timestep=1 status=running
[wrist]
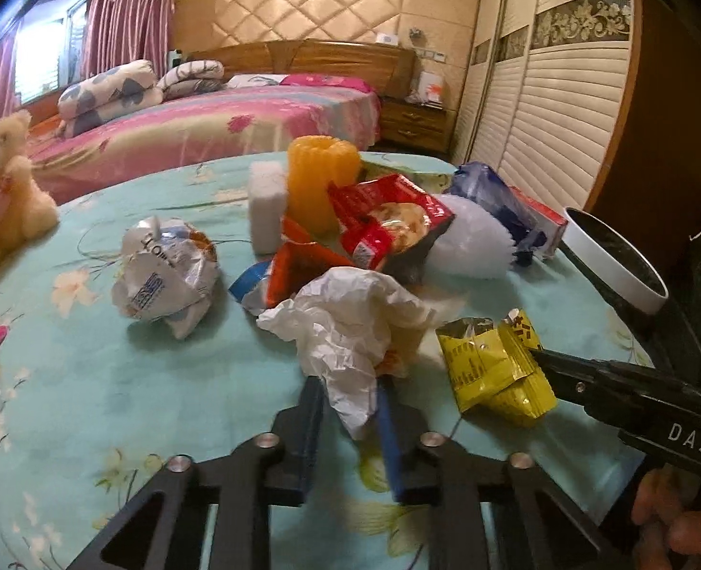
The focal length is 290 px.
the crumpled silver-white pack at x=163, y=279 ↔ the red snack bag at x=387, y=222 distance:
15 centimetres
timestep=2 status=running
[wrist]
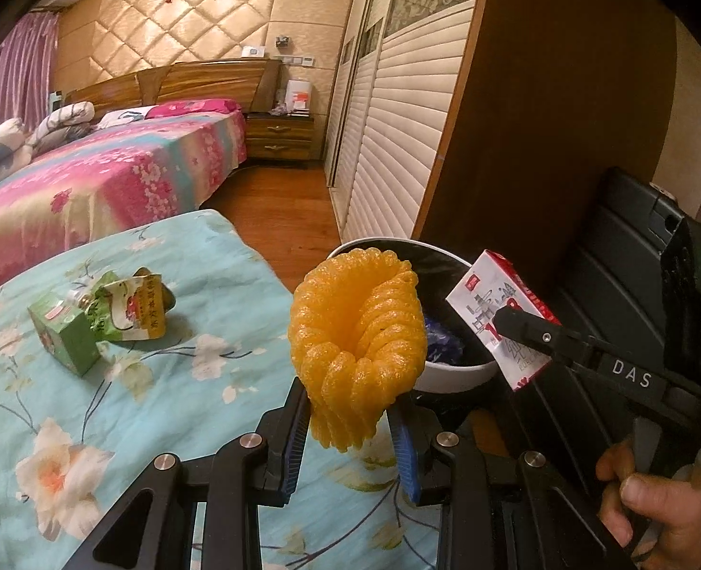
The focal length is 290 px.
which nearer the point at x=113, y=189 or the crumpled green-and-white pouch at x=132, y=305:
the crumpled green-and-white pouch at x=132, y=305
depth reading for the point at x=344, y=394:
9 centimetres
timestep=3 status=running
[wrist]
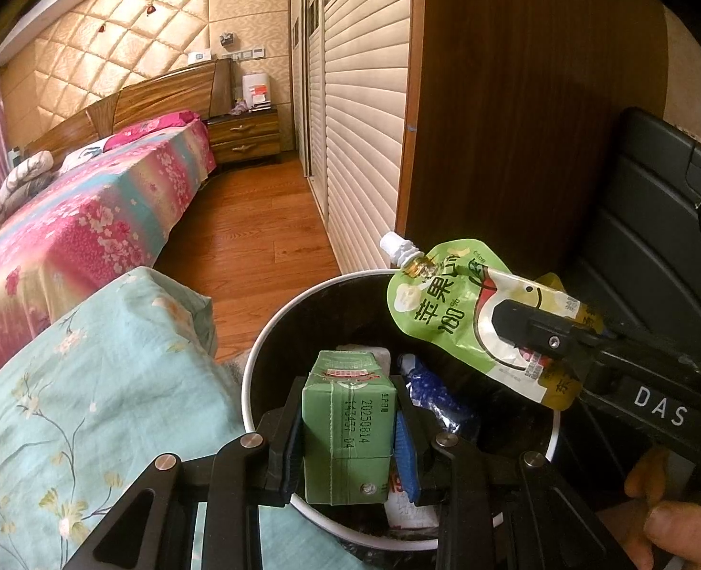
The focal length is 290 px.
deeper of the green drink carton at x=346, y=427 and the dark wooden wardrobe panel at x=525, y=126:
the dark wooden wardrobe panel
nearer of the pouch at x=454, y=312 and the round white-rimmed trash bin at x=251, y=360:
the pouch
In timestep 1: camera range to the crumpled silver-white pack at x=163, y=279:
15 centimetres
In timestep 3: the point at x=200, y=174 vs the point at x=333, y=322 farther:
the point at x=200, y=174
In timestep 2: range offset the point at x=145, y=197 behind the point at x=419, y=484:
61 centimetres
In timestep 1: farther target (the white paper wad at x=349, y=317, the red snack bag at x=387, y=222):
the red snack bag
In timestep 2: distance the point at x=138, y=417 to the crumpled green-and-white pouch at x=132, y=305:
9 centimetres
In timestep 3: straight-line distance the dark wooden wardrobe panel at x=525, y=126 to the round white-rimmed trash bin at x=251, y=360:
40 centimetres
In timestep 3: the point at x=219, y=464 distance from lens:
6 centimetres
